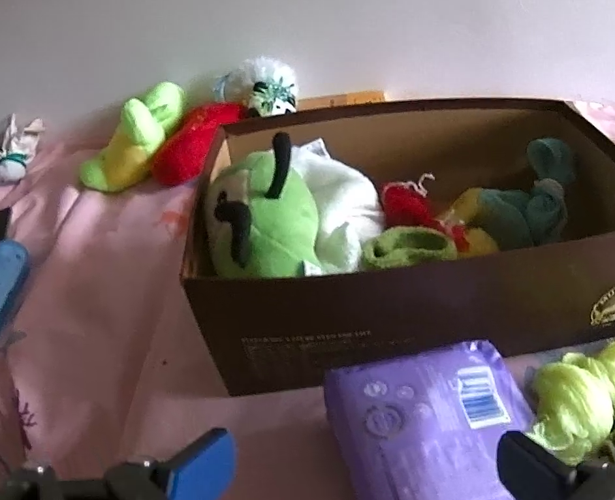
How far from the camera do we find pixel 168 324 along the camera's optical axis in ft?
1.266

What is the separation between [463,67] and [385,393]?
56.3cm

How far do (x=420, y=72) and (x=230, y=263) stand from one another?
1.632 feet

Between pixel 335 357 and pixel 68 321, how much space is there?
27.4 centimetres

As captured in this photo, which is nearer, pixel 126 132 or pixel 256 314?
pixel 256 314

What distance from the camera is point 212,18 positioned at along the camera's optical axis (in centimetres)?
61.7

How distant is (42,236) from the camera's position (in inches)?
20.87

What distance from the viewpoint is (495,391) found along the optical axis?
0.763ft

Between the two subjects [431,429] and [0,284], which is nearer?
[431,429]

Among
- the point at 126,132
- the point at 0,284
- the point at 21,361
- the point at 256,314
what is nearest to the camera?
the point at 256,314

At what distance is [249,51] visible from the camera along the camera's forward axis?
64.5cm

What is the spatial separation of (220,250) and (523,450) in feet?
0.713

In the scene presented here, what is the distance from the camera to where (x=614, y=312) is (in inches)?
11.09

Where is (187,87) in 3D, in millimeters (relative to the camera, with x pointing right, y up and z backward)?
(-181, 241, -678)

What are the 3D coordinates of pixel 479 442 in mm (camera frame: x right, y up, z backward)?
(81, -91, -207)

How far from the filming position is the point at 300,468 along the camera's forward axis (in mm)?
267

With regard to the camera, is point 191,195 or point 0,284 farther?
point 191,195

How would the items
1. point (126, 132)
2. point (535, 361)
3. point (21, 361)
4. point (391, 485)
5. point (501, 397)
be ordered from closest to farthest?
point (391, 485), point (501, 397), point (535, 361), point (21, 361), point (126, 132)

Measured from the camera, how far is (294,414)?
0.979 feet

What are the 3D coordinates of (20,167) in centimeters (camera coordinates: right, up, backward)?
(-45.5, 14.4, -66.7)

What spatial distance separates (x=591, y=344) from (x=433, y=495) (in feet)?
0.640

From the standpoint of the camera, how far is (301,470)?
10.46 inches

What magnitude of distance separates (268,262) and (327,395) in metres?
0.081
